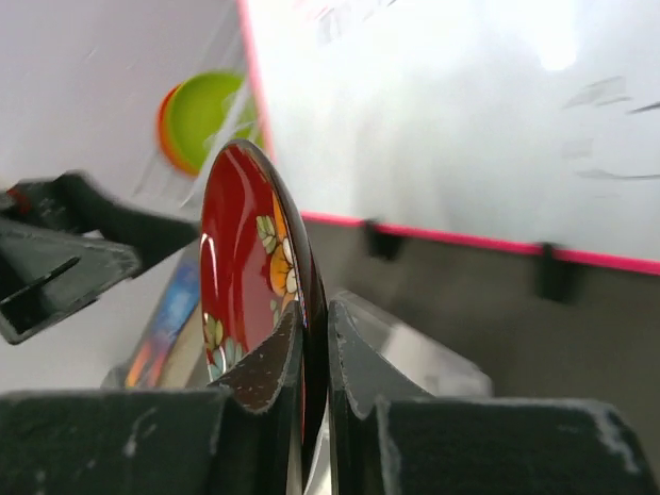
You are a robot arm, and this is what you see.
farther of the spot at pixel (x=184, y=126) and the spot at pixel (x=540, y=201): spot at pixel (x=184, y=126)
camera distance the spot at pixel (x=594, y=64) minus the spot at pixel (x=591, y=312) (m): -0.033
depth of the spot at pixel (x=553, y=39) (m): 0.195
